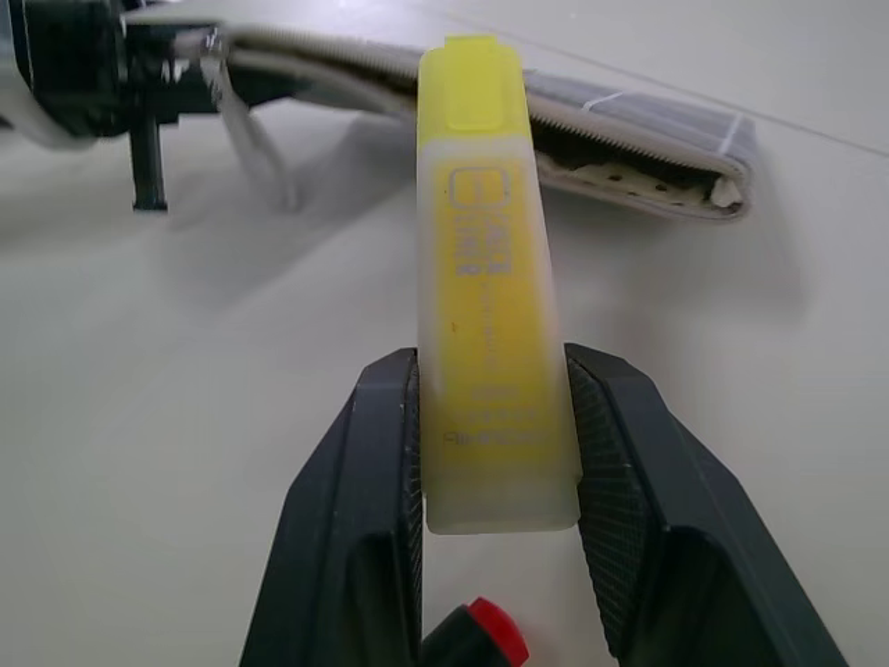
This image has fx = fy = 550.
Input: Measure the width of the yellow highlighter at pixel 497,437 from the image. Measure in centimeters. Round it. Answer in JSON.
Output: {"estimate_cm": 2}
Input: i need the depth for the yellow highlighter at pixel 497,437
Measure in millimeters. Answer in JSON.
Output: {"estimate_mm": 80}
